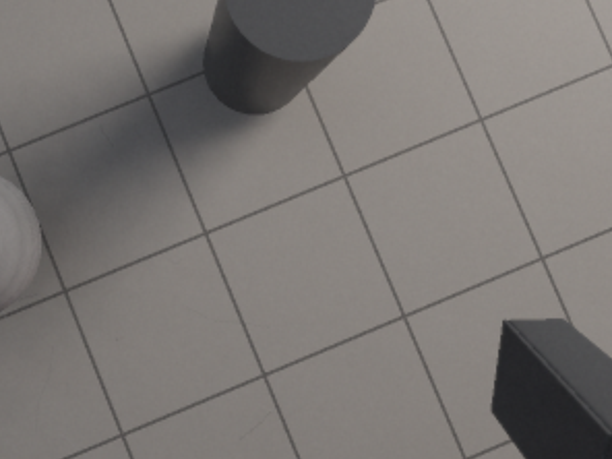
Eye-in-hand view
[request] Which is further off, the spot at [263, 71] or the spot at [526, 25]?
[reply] The spot at [526, 25]
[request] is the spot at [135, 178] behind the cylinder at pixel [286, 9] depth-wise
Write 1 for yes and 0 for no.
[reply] 1
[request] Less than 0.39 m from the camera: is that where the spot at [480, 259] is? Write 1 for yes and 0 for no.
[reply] 1
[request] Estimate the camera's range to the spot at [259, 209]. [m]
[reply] 0.213 m
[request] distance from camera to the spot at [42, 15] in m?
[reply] 0.200 m
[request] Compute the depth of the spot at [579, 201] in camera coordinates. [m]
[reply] 0.232 m
